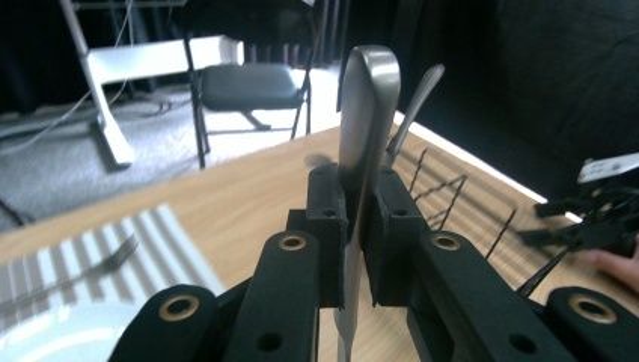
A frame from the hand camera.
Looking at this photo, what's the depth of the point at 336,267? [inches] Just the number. 3.2
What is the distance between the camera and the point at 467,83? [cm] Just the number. 140.7
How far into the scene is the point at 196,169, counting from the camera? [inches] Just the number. 59.1
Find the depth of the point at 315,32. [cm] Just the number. 103.6
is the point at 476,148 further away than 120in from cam Nope
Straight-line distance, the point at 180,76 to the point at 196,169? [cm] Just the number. 95.1
